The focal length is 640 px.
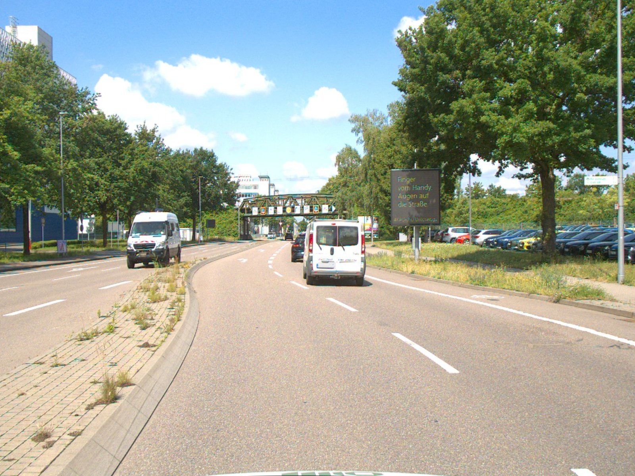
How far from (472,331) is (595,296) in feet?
21.1

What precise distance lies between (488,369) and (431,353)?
3.77 feet

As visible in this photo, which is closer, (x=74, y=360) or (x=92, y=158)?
(x=74, y=360)

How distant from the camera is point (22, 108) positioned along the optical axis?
134 feet

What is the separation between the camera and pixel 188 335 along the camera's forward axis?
9.23 meters

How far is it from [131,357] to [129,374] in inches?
49.2

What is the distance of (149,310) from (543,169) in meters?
22.6

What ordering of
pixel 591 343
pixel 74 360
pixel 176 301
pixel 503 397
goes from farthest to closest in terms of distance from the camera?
pixel 176 301, pixel 591 343, pixel 74 360, pixel 503 397

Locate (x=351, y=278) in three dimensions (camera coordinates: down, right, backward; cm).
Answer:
(121, 107, -2004)

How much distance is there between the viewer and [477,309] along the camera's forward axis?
46.6ft

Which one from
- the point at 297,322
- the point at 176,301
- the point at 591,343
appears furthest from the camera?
the point at 176,301

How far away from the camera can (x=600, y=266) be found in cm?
2526

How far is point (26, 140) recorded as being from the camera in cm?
4182

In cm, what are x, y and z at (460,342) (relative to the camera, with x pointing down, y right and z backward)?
(146, 209, -946)

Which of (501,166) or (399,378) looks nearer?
(399,378)

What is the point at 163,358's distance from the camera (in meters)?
7.12

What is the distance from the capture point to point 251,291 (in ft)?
58.0

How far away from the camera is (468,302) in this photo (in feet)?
51.6

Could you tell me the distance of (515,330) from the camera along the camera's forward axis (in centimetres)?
1085

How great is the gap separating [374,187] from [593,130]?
42.2m

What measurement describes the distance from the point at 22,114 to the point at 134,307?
107ft

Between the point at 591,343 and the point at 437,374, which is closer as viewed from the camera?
the point at 437,374

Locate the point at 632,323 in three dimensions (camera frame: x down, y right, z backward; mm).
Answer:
(1507, 5772, -11956)
